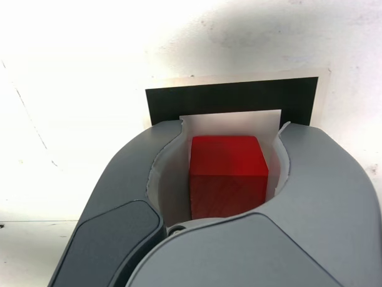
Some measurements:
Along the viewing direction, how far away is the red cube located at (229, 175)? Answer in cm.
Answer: 12 cm
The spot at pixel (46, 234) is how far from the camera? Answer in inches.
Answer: 9 in
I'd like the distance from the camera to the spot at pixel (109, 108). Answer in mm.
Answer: 150 mm
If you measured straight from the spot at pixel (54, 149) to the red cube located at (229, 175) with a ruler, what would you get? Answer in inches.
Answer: 5 in
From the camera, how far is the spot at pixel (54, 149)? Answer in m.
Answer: 0.17 m
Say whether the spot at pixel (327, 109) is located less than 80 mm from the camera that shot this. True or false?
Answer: false
